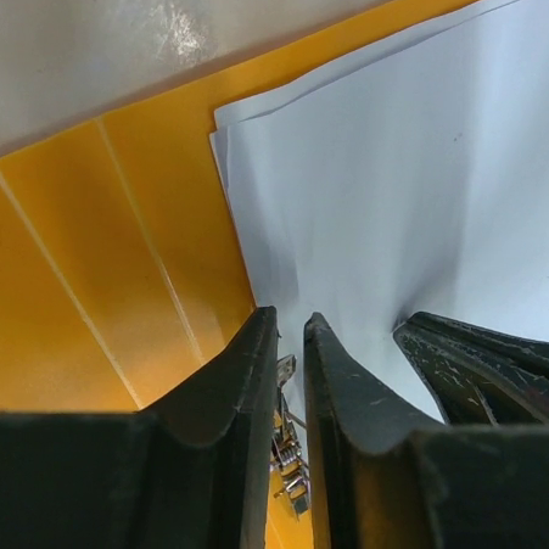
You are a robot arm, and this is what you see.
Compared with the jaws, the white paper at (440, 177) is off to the right.
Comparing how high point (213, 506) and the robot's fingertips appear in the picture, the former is lower.
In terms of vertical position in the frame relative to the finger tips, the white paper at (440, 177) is further up.
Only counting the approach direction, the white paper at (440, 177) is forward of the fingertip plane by 4.8 cm.
